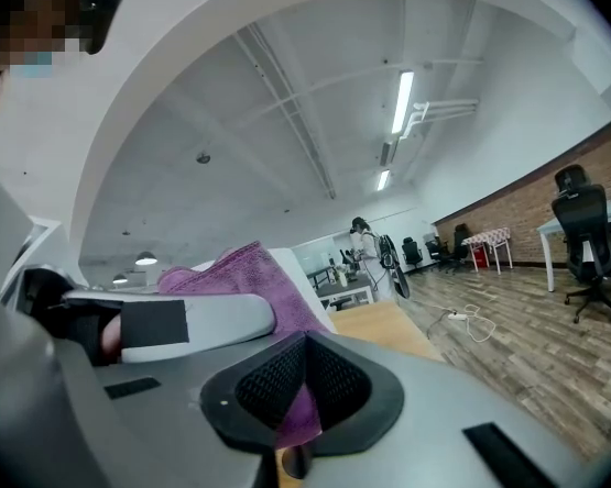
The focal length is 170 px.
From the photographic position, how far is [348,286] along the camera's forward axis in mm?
2149

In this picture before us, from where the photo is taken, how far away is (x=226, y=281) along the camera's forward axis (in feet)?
0.355

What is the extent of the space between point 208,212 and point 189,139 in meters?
2.853

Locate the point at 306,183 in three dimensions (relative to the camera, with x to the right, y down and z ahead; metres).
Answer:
(0.033, -1.888, 4.955)

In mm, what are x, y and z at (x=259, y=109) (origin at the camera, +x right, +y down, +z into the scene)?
(-745, -2189, 2221)

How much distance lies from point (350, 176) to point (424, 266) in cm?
406.4

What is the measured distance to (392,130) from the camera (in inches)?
91.57

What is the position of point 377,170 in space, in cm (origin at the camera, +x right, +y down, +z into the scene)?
(230.5, -238.3, 489.2)

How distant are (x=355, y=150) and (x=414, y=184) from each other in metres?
3.151

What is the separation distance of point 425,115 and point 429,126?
0.981 meters

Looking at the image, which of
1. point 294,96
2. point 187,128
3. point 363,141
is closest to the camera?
point 294,96

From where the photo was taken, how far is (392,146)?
271.2 centimetres

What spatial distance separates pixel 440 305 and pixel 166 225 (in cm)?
718.2

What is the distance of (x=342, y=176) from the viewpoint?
495.8 centimetres

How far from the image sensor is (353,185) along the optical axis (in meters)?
5.697

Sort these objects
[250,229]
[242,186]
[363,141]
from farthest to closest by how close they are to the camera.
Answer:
1. [250,229]
2. [242,186]
3. [363,141]

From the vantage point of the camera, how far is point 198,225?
5.150 meters

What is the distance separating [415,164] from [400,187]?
135.4 centimetres

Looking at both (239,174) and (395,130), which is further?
(239,174)

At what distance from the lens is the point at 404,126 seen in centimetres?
220.4

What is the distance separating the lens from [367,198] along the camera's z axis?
5954mm

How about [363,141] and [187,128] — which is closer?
[187,128]

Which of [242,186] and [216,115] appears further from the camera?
[242,186]
